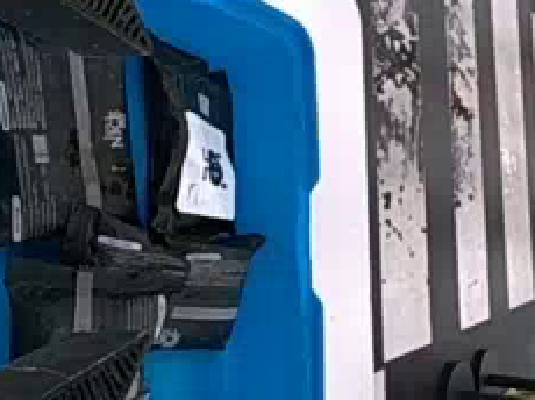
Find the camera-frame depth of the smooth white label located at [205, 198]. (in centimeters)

The smooth white label located at [205, 198] sits about 32.4 cm away.

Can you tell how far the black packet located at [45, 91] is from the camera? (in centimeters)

Estimated at 26.2 cm.

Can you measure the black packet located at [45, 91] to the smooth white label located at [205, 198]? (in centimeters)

That's roughly 10.9 cm.

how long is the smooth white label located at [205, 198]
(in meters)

That's around 0.060 m.

